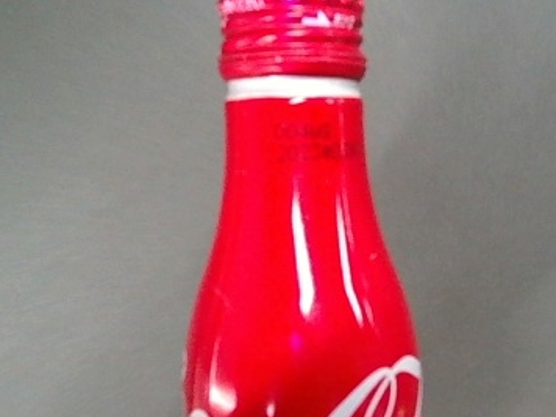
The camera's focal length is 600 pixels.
Input: What's the distance between the bottle near (302, 363) and the spot at pixel (381, 69) in mm? Return JSON.
Output: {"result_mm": 170}
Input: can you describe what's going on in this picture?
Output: a shiny red bottle with a red screw cap stands in front of a plain grey background. there's a pale band just under the cap, some faint dark printing on the neck, and part of a white curly logo at the bottom. the lower part of the bottle is cut off by the edge of the photo.
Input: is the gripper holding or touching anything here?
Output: no gripper fingers are visible in the photo, so i can't tell if it's holding or touching anything.
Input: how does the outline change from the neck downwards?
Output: it starts narrow at the neck and curves outward into a wider, rounded body.
Input: Estimate the distance between the camera and the bottle near (302, 363). (Unit: mm) Return JSON.
Output: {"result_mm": 101}
Input: Estimate depth: the spot at pixel (124, 55). (Unit: mm) Return JSON.
Output: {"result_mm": 246}
